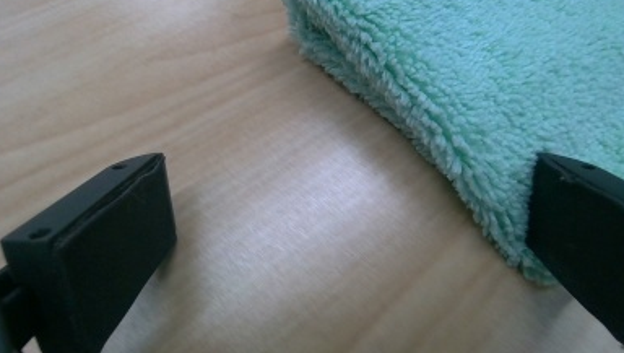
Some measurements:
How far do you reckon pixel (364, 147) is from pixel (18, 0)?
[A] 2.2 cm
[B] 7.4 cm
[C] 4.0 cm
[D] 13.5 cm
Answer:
D
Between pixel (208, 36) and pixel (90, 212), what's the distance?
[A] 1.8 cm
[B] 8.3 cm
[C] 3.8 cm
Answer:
B
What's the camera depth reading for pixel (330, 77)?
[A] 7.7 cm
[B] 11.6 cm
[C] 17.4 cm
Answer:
B
